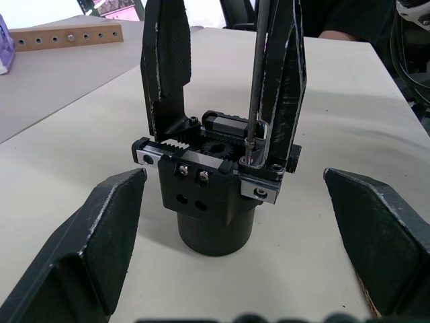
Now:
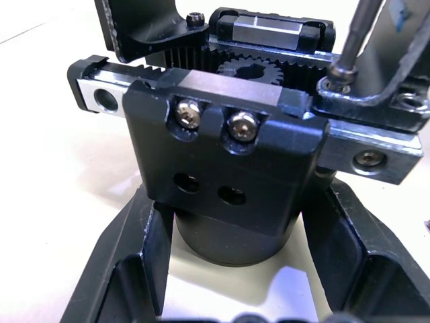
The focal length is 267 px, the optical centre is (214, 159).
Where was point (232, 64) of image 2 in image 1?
[209, 144]
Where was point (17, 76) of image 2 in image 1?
[75, 131]
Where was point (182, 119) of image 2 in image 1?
[181, 172]
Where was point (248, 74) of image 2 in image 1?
[216, 149]
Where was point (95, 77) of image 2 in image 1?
[144, 149]
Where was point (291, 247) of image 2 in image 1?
[250, 247]
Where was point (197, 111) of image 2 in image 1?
[186, 169]
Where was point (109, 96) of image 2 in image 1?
[149, 158]
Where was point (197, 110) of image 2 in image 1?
[187, 169]
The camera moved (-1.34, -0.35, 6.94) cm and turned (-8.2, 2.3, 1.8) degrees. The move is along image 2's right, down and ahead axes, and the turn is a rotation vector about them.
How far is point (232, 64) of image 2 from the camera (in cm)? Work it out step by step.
Same point in image 1: (209, 144)
Lens distortion: small
With the camera's turn undone = (209, 144) rotated by (8.2, -2.3, -1.8) degrees = (197, 105)
Parallax in y = 105 - 64 = 41 px
Pixels from centre = 105 - 159 = -54 px
Depth = (focal length * move down - pixels from centre * move ahead) / parallax = (267 * (-0.35) - (-54) * 6.94) / 41 = (-93.45 - (-374.76)) / 41 = 281.31 / 41 = 6.9 cm
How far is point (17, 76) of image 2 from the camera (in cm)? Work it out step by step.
Same point in image 1: (75, 131)
Lens distortion: small
With the camera's turn undone = (75, 131) rotated by (8.2, -2.3, -1.8) degrees = (56, 95)
Parallax in x = 56 - 17 = 39 px
Pixels from centre = 56 - 214 = -158 px
Depth = (focal length * move right - pixels from centre * move ahead) / parallax = (267 * (-1.34) - (-158) * 6.94) / 39 = (-357.78 - (-1096.52)) / 39 = 738.74 / 39 = 18.9 cm
